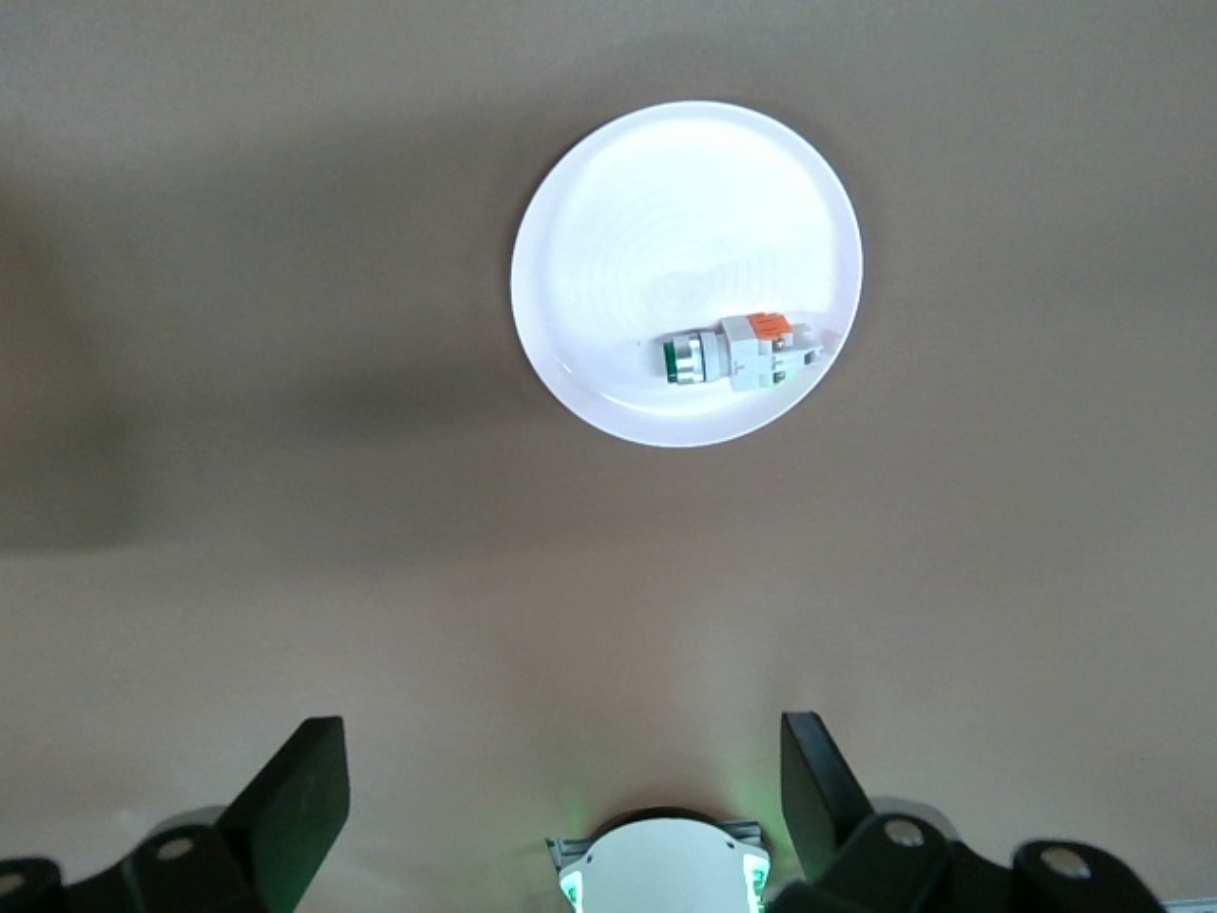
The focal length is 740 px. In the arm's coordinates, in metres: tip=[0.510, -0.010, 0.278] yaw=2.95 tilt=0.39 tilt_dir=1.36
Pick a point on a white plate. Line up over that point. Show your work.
White plate: pixel (695, 213)
Going straight down, the gripper lands at: (591, 320)
Offset right in the image ≈ 0.054 m
Offset up in the image ≈ 0.057 m
Image right, in the arm's axes = (cos(yaw), sin(yaw)) = (cos(2.95), sin(2.95)) = (-0.982, 0.190)
Image up, in the arm's axes = (-sin(yaw), cos(yaw)) = (-0.190, -0.982)
Move = offset right * image right + offset up * image up = 0.054 * (-0.982, 0.190) + 0.057 * (-0.190, -0.982) = (-0.064, -0.046) m
New position = tip + move = (0.510, -0.010) + (-0.064, -0.046) = (0.446, -0.056) m
Length of the move = sqrt((-0.064)^2 + (-0.046)^2) = 0.079 m
Lined up before the move (within 0.02 m)? 0.079 >= 0.02, so no
